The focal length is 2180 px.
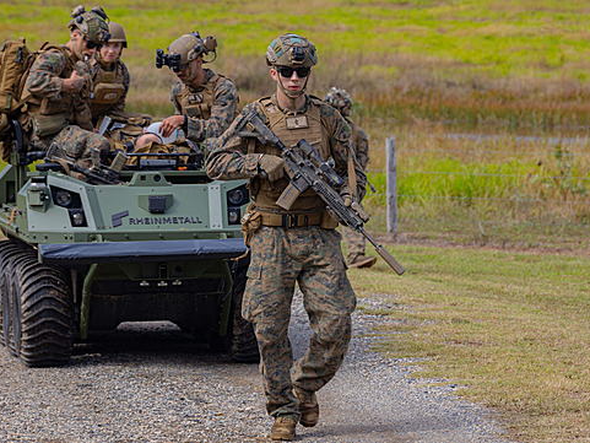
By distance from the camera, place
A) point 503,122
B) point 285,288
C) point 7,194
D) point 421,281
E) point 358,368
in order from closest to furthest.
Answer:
1. point 285,288
2. point 358,368
3. point 7,194
4. point 421,281
5. point 503,122

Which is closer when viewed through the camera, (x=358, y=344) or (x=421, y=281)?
(x=358, y=344)

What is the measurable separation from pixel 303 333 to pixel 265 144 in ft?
20.5

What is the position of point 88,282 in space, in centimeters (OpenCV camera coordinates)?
(-134, 40, 1423)

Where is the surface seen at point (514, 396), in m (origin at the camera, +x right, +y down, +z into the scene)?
(1.33, 1.06, 13.23)

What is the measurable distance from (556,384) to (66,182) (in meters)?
3.55

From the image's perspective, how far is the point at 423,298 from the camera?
2025 centimetres

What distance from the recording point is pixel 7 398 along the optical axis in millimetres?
13347

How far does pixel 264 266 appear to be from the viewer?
11.6 meters

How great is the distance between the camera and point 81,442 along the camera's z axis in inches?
458

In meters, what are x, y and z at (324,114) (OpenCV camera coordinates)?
(0.16, -0.59, 12.02)

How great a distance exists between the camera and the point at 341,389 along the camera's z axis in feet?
46.1

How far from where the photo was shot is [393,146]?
28.3 meters

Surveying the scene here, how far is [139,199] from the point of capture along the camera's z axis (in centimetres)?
1470

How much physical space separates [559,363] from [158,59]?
3.69 m

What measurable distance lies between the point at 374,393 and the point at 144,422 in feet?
6.55

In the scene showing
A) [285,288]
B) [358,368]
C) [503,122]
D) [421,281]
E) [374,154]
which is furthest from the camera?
[503,122]

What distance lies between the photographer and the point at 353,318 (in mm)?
18733

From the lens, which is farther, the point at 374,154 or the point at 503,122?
the point at 503,122

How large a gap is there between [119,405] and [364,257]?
10072mm

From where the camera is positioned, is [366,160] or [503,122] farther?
[503,122]

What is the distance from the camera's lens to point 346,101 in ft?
72.6

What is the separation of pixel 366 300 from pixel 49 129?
15.8 feet
